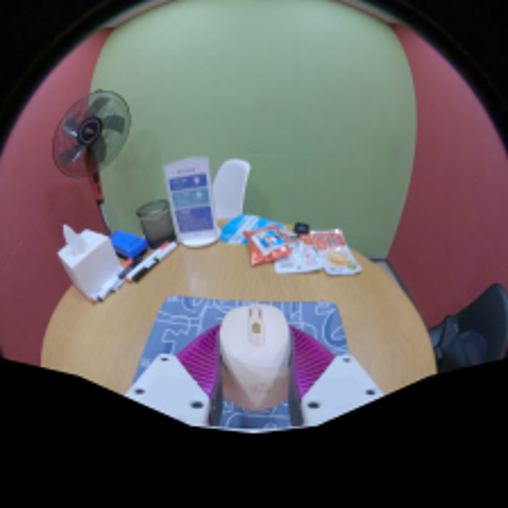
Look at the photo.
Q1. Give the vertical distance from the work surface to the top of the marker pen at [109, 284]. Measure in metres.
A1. It reaches 0.015 m.

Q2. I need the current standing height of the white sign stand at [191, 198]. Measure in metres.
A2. I'd say 0.190 m.

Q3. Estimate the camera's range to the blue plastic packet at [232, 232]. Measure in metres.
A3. Approximately 0.508 m.

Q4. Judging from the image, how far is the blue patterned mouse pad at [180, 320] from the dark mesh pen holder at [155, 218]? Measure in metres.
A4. Approximately 0.256 m.

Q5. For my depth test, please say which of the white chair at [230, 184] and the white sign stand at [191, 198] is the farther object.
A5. The white chair is more distant.

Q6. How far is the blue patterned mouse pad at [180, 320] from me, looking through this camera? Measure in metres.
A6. 0.293 m, roughly.

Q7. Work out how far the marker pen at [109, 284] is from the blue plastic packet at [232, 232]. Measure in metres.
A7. Best guess: 0.327 m.

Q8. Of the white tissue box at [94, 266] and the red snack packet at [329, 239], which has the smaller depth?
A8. The white tissue box is closer.

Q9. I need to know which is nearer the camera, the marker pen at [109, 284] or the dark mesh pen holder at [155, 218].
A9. It's the marker pen.

